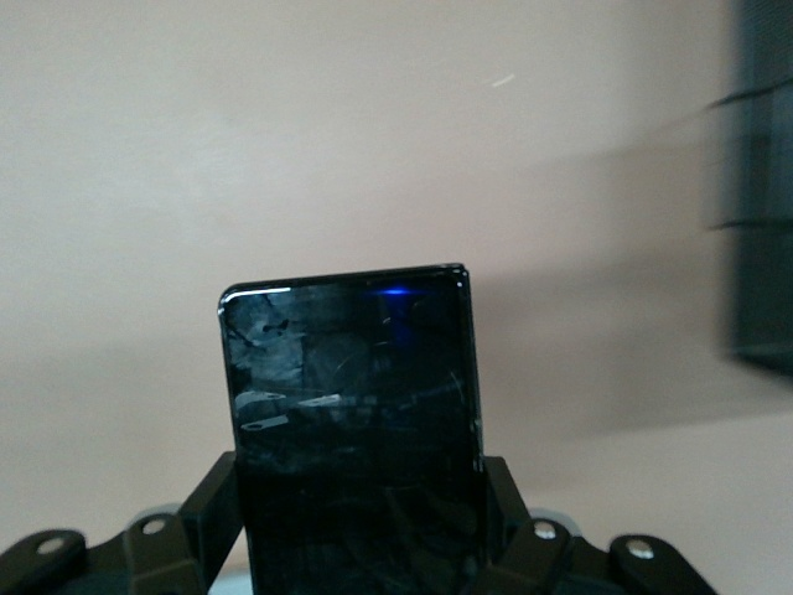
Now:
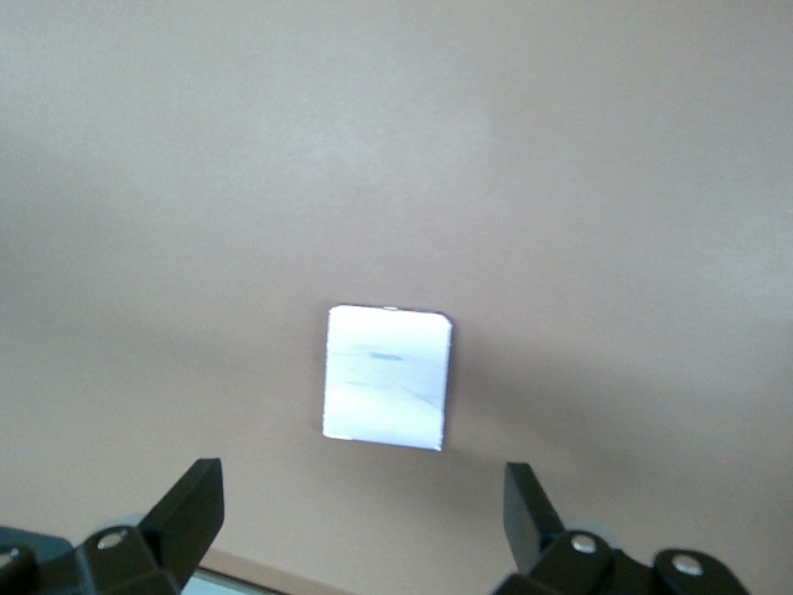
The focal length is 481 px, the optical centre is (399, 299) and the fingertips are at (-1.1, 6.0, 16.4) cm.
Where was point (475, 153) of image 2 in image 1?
[223, 145]
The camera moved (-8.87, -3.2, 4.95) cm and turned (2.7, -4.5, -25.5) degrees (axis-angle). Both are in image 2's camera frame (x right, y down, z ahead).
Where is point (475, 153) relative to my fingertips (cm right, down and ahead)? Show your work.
Match in image 1: (223, 145)
Lens distortion: small
With the camera's turn undone = (223, 145) rotated by (-2.7, 4.5, 25.5) degrees = (341, 121)
Parallax in x = 341 - 475 = -134 px
Pixels from centre = 341 - 399 = -58 px
Depth = (focal length * move right - pixels from centre * move ahead) / parallax = (481 * (-8.87) - (-58) * 4.95) / (-134) = (-4266.47 - (-287.1)) / (-134) = -3979.37 / (-134) = 29.7 cm
Right of the camera = (x - centre x) * depth / focal length = (475 - 399) * 29.7 / 481 = 4.7 cm
Down from the camera = (y - centre y) * depth / focal length = (153 - 299) * 29.7 / 481 = -9.0 cm
From the fingertips = (right, down, depth) - fingertips = (4.7, -9.0, 29.7) - (-1.1, 6.0, 16.4) = (5.8, -15.0, 13.3) cm
If I closed now, would that point be between the fingertips? no
